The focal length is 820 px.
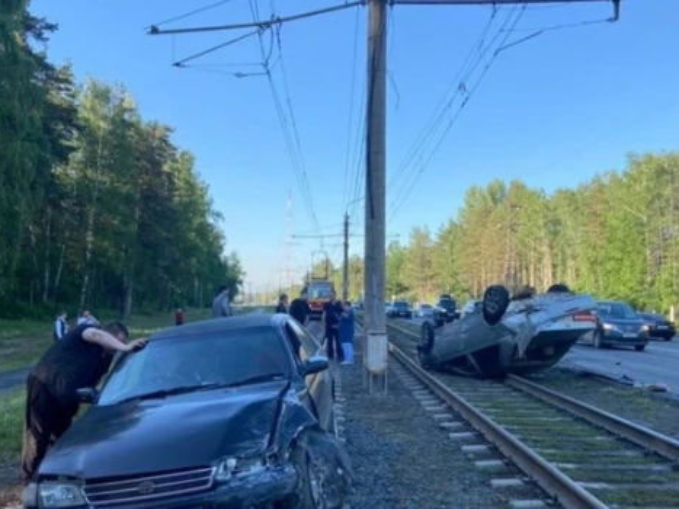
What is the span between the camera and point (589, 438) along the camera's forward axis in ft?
32.2

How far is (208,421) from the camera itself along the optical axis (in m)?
5.20

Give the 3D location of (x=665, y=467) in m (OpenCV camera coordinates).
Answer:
(3.19, 2.09, 7.92)

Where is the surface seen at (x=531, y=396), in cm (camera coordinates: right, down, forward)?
(342, 252, 1446)

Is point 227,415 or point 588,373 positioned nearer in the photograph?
point 227,415

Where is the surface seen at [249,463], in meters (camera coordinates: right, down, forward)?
(-0.53, 1.24, 4.87)

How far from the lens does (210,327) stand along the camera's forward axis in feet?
23.4

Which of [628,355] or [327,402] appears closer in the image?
[327,402]

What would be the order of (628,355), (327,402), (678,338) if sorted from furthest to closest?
(678,338) → (628,355) → (327,402)

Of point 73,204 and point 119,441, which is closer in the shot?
point 119,441

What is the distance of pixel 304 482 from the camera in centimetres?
517

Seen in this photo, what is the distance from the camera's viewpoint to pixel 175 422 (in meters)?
5.28

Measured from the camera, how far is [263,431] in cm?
513

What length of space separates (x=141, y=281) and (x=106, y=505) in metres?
65.3

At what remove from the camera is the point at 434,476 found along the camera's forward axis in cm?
805

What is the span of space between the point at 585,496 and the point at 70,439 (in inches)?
151

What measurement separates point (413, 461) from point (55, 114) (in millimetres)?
41222

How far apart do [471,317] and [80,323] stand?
11645mm

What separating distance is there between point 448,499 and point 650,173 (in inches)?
2832

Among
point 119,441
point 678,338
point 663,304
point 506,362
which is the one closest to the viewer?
point 119,441

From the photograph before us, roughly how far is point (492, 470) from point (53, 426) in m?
4.19

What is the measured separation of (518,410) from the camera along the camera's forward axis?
1252 cm

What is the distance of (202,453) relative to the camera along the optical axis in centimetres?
483
